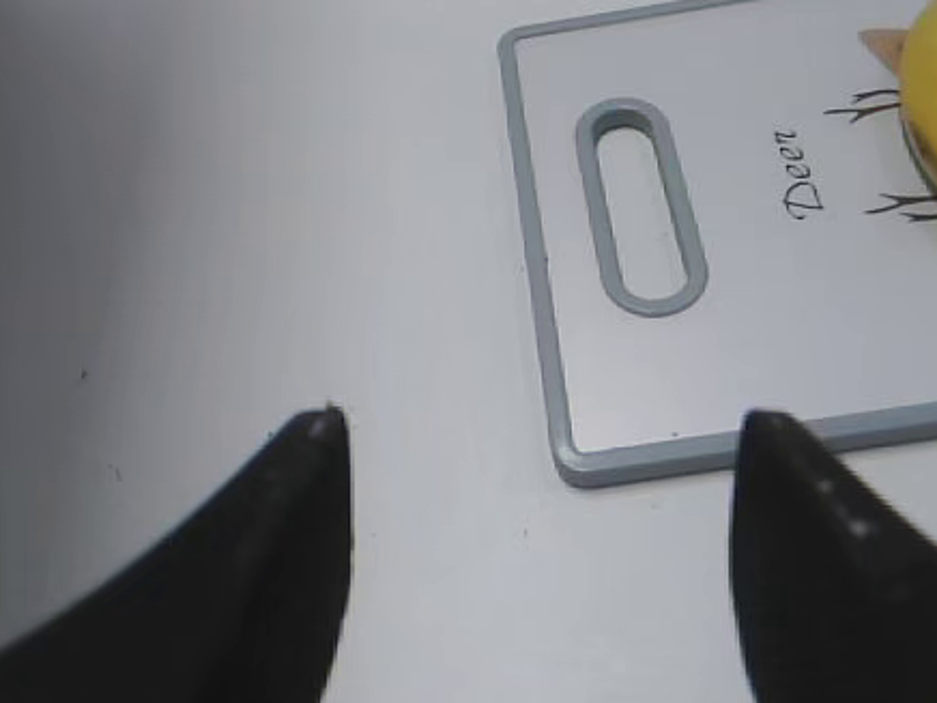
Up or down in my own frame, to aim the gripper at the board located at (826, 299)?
Move down.
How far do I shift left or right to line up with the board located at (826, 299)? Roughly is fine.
106 millimetres to the right.
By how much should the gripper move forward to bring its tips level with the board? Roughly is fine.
245 millimetres ahead.
